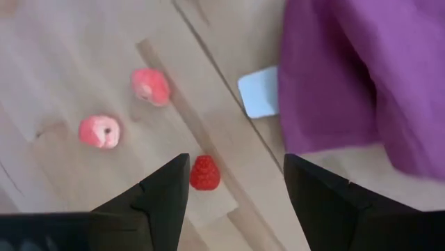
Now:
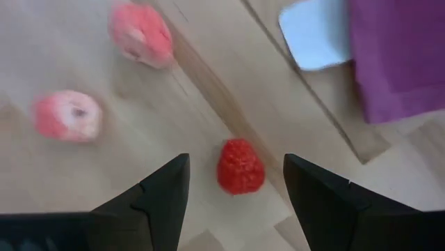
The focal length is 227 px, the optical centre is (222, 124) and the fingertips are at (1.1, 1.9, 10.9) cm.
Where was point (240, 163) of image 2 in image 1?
[204, 171]
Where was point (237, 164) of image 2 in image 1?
[202, 171]
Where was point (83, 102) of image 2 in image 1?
[110, 124]
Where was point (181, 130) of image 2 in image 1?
[170, 145]
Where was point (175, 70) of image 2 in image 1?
[170, 107]
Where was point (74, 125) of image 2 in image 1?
[104, 138]
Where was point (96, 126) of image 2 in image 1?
[117, 139]
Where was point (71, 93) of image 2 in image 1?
[103, 117]
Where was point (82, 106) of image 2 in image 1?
[109, 126]
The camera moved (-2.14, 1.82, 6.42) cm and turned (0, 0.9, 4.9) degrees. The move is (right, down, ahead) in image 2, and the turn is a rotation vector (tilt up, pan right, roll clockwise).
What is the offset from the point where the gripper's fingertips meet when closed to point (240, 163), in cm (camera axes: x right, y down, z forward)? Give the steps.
In image 1: (204, 171)
Lens distortion: small
With the camera's turn undone = (204, 171) rotated by (0, -0.9, -4.9) degrees = (204, 173)
Disparity in x = 204 − 240 = -36 px
Pixels from centre = 204 − 222 = -18 px
Depth = (focal length × move right − pixels from centre × move ahead) / disparity = (227 × (-2.14) − (-18) × 6.42) / (-36) = (-485.78 − (-115.56)) / (-36) = -370.22 / (-36) = 10.3 cm
Right of the camera = (x − centre x) × depth / focal length = (240 − 222) × 10.3 / 227 = 0.8 cm
Down from the camera = (y − centre y) × depth / focal length = (163 − 124) × 10.3 / 227 = 1.8 cm
Offset = (right, down, depth) − fingertips = (0.8, 1.8, 10.3) − (1.1, 1.9, 10.9) = (-0.3, -0.1, -0.6) cm
Would closing now pinch that exact spot? yes
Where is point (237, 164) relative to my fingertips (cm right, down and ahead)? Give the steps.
In image 1: (202, 171)
Lens distortion: small
With the camera's turn undone = (202, 171) rotated by (0, -0.9, -4.9) degrees = (203, 173)
Disparity in x = 203 − 237 = -34 px
Pixels from centre = 203 − 222 = -19 px
Depth = (focal length × move right − pixels from centre × move ahead) / disparity = (227 × (-2.14) − (-19) × 6.42) / (-34) = (-485.78 − (-121.98)) / (-34) = -363.8 / (-34) = 10.7 cm
Right of the camera = (x − centre x) × depth / focal length = (237 − 222) × 10.7 / 227 = 0.7 cm
Down from the camera = (y − centre y) × depth / focal length = (164 − 124) × 10.7 / 227 = 1.9 cm
Offset = (right, down, depth) − fingertips = (0.7, 1.9, 10.7) − (1.1, 1.9, 10.9) = (-0.4, 0.0, -0.2) cm
Would closing now pinch that exact spot? yes
